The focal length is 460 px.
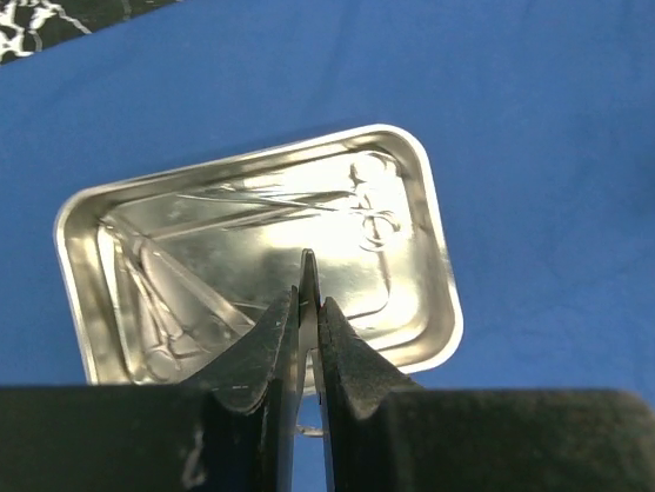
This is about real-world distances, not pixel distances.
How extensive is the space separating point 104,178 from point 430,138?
0.238m

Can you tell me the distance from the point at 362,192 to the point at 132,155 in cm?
16.8

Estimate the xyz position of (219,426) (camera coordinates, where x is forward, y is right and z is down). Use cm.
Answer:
(3.9, -0.9, 1.5)

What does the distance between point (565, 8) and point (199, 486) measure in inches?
15.99

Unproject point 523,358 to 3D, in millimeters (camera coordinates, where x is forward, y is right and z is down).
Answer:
(343, 145, 83)

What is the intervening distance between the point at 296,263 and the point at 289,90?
0.125m

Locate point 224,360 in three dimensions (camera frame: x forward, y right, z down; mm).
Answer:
(89, -20, 22)

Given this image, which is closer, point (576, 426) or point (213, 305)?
point (576, 426)

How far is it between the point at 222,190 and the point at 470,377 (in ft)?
0.743

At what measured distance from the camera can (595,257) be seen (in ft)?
1.133

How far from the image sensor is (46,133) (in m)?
0.322

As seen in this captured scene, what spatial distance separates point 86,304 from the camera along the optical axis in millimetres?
295

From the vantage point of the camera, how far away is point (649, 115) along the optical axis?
34.5 centimetres

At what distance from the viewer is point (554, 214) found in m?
0.343

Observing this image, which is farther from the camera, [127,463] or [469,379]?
[469,379]

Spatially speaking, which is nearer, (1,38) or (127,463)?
(127,463)

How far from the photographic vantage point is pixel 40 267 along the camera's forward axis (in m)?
0.323

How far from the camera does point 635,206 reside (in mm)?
346

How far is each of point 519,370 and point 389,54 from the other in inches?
9.84

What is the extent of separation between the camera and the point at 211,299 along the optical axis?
33.0 cm

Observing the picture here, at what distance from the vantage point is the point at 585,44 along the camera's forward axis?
34.1 cm
